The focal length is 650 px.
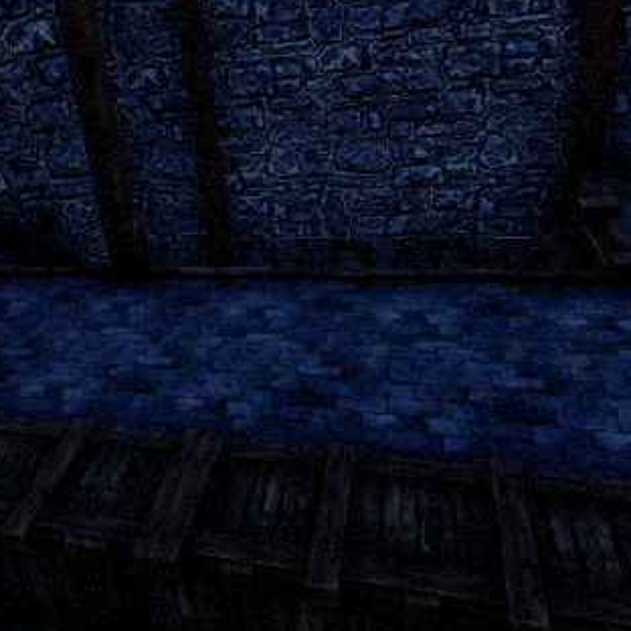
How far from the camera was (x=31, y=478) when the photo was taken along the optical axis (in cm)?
452

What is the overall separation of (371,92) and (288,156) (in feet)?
4.97

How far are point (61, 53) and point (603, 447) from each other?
7.75m

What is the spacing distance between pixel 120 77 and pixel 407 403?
7133 millimetres

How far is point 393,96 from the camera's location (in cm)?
923

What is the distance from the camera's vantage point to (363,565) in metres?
3.90

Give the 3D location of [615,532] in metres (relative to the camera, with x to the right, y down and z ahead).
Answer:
(1.61, 1.19, 4.19)

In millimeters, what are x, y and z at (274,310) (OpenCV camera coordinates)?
(-466, -73, 6531)

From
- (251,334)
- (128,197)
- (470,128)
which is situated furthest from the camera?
(470,128)

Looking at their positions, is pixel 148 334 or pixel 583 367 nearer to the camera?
pixel 583 367

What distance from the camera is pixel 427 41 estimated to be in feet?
28.9

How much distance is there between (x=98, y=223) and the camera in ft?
31.2

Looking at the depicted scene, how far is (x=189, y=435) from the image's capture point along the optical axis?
4.79 meters

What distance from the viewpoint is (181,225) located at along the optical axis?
1065 cm

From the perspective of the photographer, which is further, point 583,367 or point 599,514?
point 583,367

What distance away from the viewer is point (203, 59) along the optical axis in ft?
30.0

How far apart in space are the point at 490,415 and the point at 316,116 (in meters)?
5.84

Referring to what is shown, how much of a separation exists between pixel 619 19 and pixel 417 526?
7.10 metres

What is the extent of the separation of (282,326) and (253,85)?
470 centimetres

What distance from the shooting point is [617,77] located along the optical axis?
887 cm

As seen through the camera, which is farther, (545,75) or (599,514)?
(545,75)

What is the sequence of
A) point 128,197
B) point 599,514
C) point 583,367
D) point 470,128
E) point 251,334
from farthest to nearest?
point 470,128, point 128,197, point 251,334, point 583,367, point 599,514

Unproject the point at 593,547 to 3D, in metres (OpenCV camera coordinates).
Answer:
(1.46, 1.25, 4.09)
